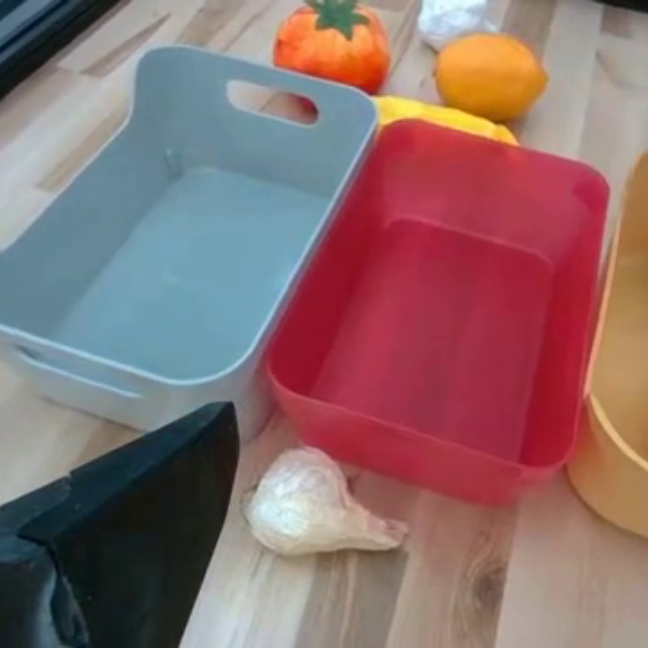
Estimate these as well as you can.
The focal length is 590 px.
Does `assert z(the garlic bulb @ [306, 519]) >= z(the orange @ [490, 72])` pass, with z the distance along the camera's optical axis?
No
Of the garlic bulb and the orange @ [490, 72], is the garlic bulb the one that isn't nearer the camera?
No
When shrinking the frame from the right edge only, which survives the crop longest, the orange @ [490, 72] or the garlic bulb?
The garlic bulb
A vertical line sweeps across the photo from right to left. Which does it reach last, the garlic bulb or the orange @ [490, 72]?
The garlic bulb
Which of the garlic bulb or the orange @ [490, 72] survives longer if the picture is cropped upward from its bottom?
The orange
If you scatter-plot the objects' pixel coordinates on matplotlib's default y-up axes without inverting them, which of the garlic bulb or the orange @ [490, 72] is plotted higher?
The garlic bulb
